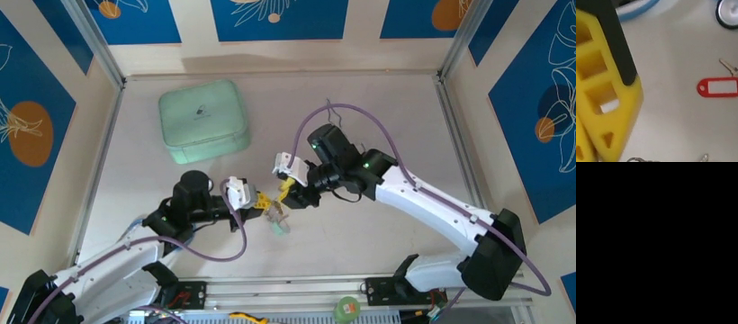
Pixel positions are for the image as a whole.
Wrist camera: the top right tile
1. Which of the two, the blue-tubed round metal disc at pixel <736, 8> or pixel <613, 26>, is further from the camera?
blue-tubed round metal disc at pixel <736, 8>
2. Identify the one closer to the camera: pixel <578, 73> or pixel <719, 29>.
pixel <578, 73>
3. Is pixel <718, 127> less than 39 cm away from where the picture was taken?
Yes.
